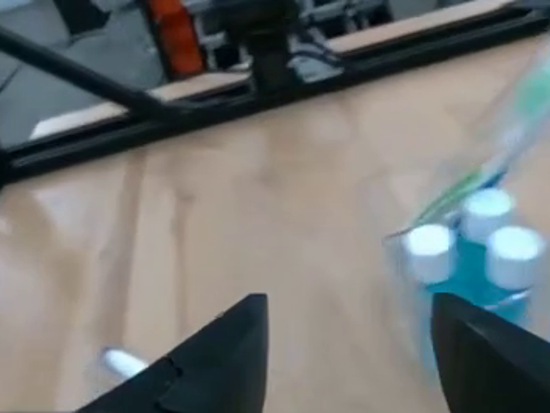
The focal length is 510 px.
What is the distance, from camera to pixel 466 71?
0.590m

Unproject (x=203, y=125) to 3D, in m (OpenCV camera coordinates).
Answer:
(-0.086, -0.098, 0.627)

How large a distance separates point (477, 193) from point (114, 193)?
40.5 cm

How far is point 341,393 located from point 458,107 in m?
0.352

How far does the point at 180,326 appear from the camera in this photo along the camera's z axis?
1.209 ft

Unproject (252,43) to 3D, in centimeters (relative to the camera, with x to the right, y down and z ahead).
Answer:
(-2.6, -19.0, 59.8)

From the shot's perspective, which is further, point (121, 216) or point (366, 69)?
point (366, 69)

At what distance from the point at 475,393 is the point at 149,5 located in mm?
2549

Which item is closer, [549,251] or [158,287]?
[549,251]

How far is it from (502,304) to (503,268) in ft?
0.064

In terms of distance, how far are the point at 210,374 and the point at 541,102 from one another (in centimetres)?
19.6

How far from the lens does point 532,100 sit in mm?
211

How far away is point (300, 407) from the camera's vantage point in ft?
0.958

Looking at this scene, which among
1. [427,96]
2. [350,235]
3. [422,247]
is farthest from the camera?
[427,96]

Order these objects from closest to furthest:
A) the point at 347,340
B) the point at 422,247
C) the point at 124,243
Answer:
the point at 422,247, the point at 347,340, the point at 124,243

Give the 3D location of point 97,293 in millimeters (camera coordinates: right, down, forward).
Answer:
(-146, 72, 421)

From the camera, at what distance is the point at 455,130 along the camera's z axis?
0.491 metres

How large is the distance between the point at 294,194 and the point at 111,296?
0.181m

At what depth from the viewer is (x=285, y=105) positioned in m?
0.626

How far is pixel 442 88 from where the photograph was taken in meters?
0.568

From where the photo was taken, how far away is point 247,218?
1.495ft

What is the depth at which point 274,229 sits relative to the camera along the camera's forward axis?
43.4 cm

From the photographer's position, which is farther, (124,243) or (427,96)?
(427,96)
